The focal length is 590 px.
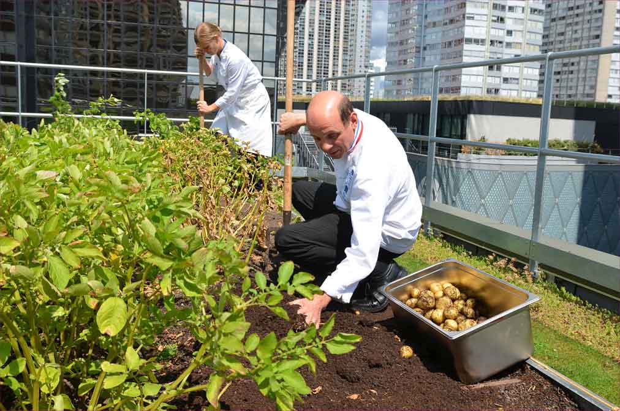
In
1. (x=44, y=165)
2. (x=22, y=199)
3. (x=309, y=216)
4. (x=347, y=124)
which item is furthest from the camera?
(x=309, y=216)

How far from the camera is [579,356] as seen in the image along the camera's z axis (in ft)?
10.5

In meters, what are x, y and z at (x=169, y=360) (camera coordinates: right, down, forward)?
(-0.61, 0.67, 2.56)

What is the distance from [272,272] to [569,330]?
192 cm

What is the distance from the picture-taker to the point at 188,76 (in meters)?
17.0

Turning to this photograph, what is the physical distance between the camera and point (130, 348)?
5.06ft

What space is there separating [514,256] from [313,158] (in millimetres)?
5245

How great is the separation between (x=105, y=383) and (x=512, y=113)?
987cm

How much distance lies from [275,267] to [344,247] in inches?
27.2

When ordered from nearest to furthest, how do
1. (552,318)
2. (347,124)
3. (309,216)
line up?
(347,124) < (552,318) < (309,216)

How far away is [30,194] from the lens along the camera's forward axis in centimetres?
145

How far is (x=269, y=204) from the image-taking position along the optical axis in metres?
4.29

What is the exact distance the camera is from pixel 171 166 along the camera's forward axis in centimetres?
409

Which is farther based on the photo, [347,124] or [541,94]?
[541,94]

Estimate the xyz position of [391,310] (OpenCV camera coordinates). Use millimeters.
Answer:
(490, 637, 3559)

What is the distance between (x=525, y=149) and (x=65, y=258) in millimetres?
4073

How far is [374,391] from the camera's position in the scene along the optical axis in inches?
97.0

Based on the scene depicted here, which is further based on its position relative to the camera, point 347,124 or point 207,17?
point 207,17

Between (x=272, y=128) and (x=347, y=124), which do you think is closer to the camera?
(x=347, y=124)

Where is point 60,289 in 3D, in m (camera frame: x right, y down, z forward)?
(-0.55, 0.19, 1.30)

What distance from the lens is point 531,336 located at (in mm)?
2756

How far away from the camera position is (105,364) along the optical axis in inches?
59.3

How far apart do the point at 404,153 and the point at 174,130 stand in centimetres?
265
